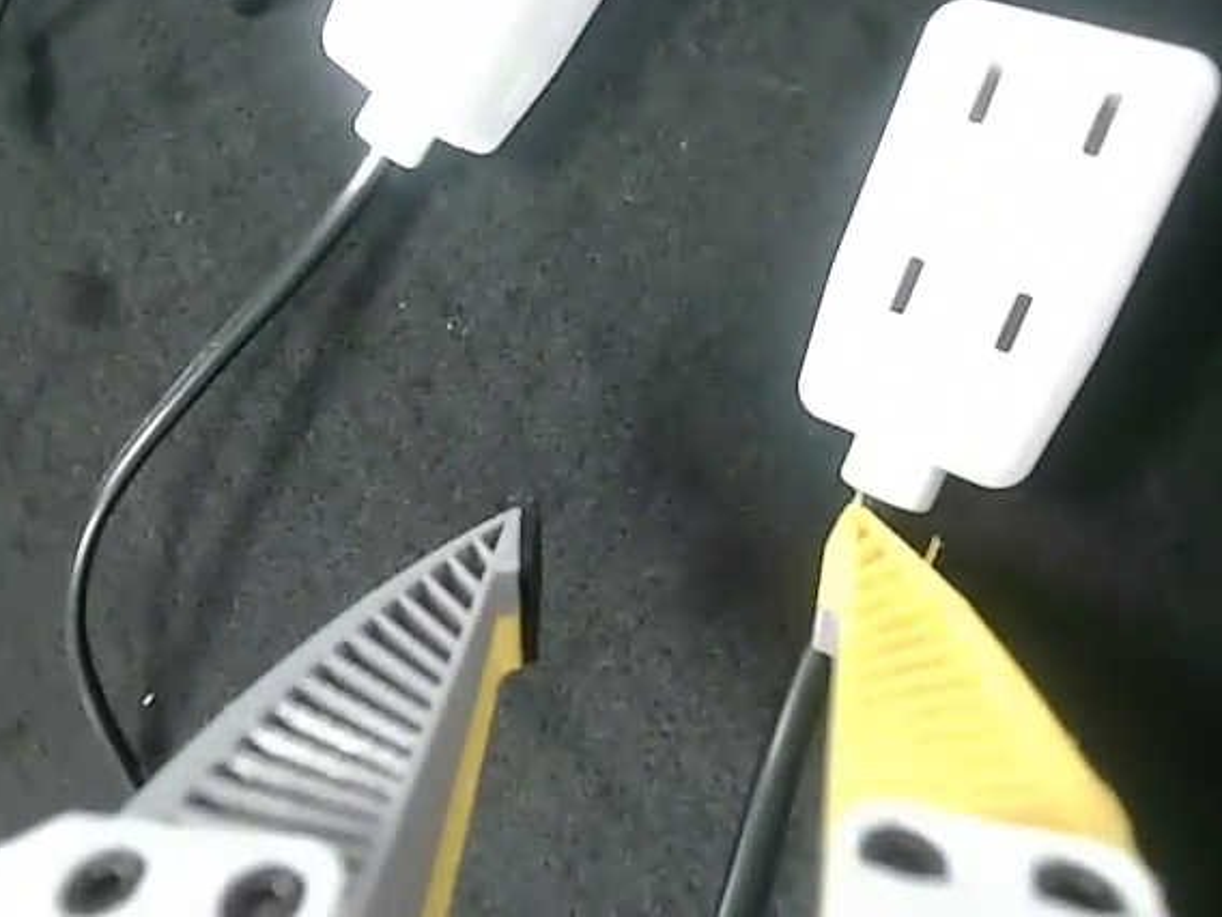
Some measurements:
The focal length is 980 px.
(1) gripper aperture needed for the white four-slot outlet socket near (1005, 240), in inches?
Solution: I'd estimate 1 inch.
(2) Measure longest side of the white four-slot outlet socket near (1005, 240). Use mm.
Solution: About 56 millimetres.
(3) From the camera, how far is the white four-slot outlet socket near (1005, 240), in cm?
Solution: Close to 11 centimetres.
